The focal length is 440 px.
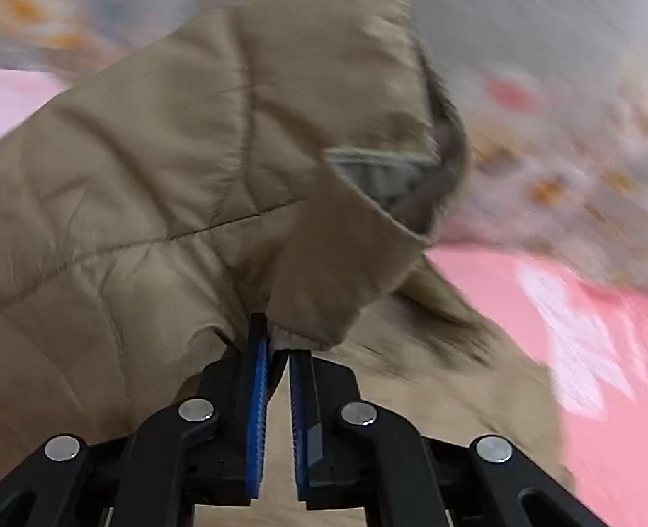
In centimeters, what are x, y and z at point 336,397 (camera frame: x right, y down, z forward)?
(0.3, 2.8, 8.9)

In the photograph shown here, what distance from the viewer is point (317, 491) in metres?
0.068

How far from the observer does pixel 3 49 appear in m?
0.395

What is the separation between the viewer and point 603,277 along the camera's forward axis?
2.301 feet

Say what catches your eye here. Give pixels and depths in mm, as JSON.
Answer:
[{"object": "sleeve", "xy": [173, 192], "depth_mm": 121}]

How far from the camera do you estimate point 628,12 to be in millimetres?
343

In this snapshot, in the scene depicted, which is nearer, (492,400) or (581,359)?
(492,400)

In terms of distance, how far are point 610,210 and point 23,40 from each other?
893mm

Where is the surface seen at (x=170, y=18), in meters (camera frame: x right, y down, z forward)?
(-0.162, -0.260, 0.393)

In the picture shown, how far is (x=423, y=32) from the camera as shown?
1.246 ft

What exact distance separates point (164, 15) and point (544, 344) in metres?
0.636

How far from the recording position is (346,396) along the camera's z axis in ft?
0.292

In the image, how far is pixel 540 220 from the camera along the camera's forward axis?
0.619m

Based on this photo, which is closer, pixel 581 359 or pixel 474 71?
pixel 474 71

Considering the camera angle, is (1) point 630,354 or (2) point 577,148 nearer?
(2) point 577,148

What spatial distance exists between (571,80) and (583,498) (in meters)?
0.468

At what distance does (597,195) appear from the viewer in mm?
583

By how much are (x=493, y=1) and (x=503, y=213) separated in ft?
1.022
